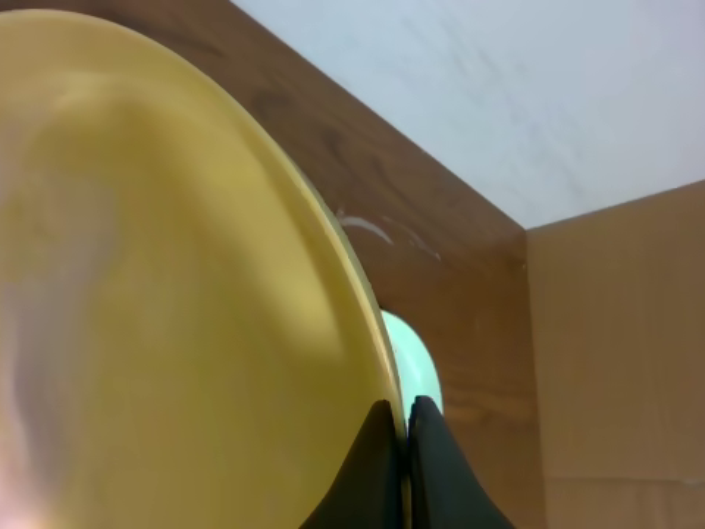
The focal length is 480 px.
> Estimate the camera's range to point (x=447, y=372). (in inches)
22.7in, roughly.
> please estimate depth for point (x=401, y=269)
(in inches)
It's about 22.2in away.
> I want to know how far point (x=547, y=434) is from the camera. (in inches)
Somewhere near 27.4in.
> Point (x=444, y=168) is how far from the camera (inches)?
Depth: 27.3in.
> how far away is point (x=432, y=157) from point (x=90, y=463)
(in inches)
23.9in
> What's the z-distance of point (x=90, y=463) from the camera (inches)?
Roughly 5.5in.
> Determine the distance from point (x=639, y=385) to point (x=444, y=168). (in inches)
It comes to 16.3in.
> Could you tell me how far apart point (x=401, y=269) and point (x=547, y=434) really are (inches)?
About 14.5in.
